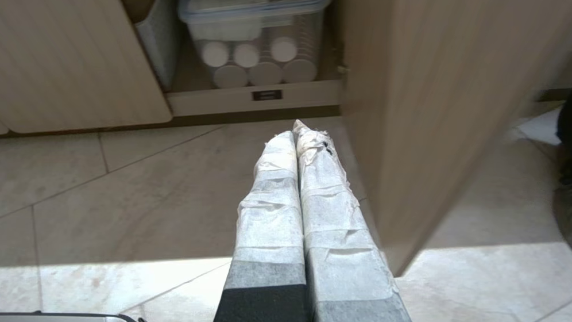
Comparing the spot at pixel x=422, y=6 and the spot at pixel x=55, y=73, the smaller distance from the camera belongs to the spot at pixel x=422, y=6.
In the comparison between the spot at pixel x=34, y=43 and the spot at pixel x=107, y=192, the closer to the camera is the spot at pixel x=34, y=43.
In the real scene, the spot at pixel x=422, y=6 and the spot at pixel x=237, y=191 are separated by 0.549 meters, point to point.
